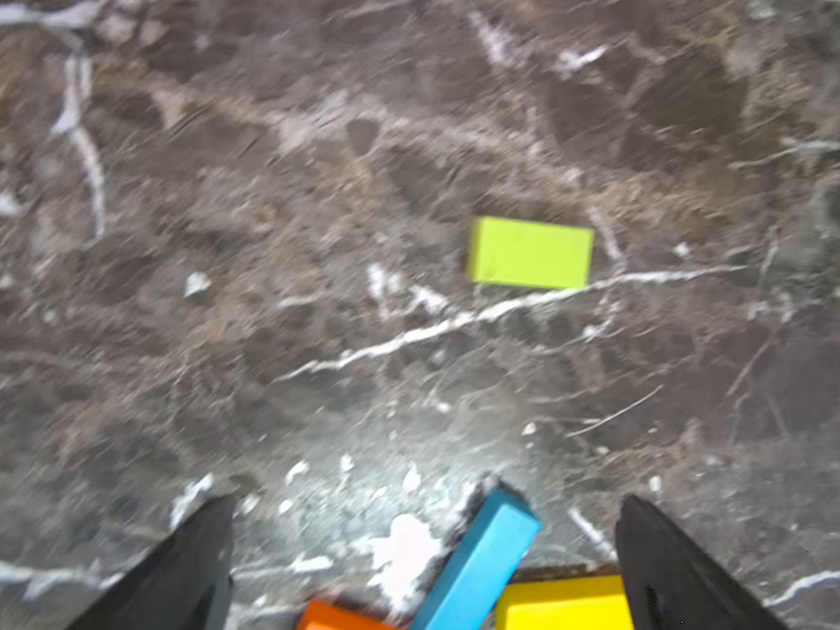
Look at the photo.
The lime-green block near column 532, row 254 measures 1.2 inches across.
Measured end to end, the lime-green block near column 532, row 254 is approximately 2.5 inches.
